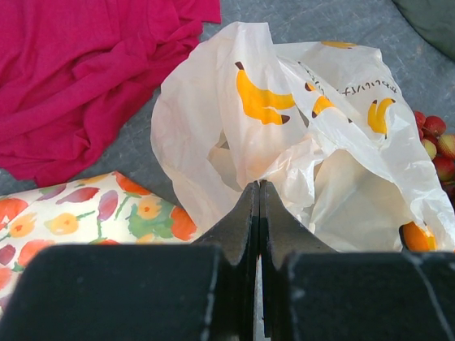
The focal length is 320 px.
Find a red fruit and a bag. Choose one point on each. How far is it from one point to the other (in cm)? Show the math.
Red fruit: at (451, 145), depth: about 46.5 cm
Bag: at (312, 118), depth: about 26.6 cm
Difference across the image: about 23.6 cm
Depth difference = 46.5 - 26.6 = 19.9 cm
Distance = sqrt(difference across the image^2 + depth difference^2) = sqrt(23.6^2 + 19.9^2) = 30.9 cm
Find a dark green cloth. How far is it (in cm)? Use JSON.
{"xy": [448, 5], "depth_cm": 64.6}
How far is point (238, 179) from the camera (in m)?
0.173
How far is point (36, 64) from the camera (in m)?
0.365
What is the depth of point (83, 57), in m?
0.391
